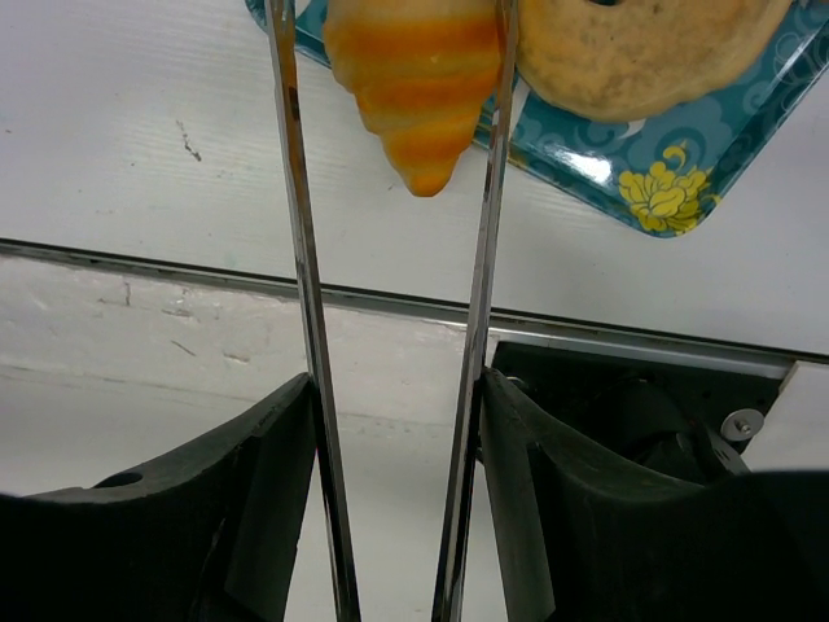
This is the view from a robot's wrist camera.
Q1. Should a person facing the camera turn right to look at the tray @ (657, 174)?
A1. No.

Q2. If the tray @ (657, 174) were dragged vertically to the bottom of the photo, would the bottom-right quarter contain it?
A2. Yes.

